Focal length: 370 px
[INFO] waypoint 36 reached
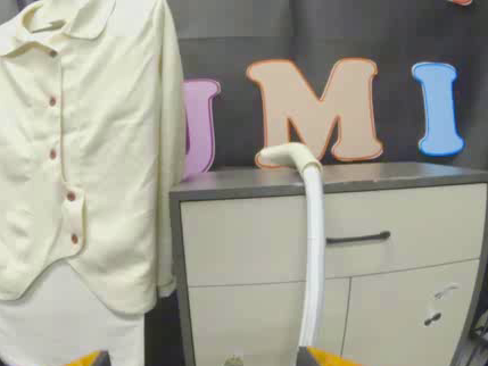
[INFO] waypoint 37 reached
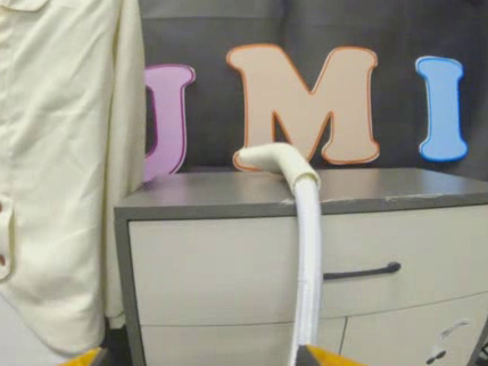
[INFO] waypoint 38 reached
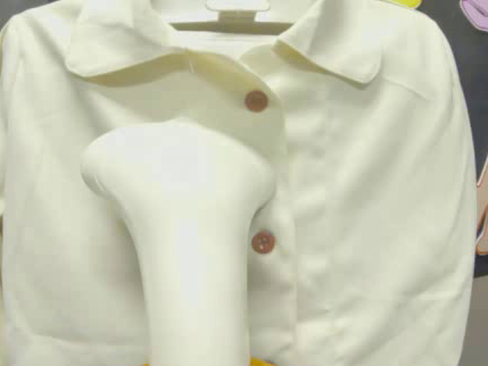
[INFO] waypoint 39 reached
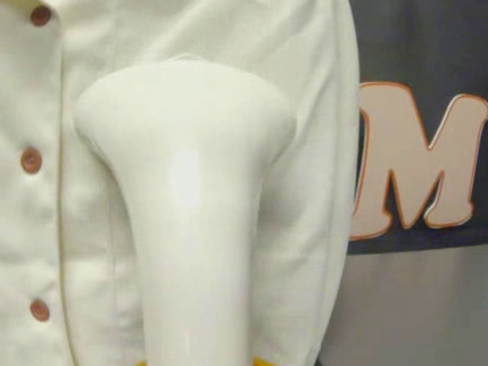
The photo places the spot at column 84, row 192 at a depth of 187 millimetres.
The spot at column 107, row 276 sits 189 millimetres from the camera.
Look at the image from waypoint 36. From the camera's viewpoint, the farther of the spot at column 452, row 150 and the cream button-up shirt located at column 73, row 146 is the spot at column 452, row 150.
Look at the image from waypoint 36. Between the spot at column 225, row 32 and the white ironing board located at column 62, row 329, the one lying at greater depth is the spot at column 225, row 32.
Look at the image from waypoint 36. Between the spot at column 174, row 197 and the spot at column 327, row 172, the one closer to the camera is the spot at column 174, row 197.
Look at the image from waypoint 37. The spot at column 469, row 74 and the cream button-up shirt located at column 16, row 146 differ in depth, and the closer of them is the cream button-up shirt located at column 16, row 146.
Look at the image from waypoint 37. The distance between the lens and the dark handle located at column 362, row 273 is 391 millimetres.
